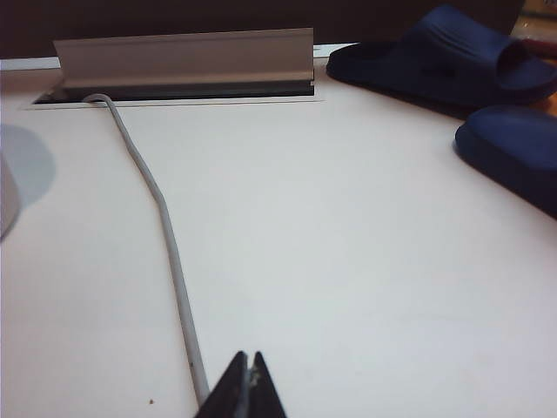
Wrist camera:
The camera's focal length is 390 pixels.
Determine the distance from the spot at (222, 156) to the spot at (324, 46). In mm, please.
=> 309 mm
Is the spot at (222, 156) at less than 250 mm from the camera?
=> nope
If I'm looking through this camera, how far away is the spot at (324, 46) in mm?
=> 605 mm
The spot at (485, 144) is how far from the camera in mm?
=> 342 mm
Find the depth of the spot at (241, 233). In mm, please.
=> 304 mm
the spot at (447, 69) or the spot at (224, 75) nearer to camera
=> the spot at (447, 69)
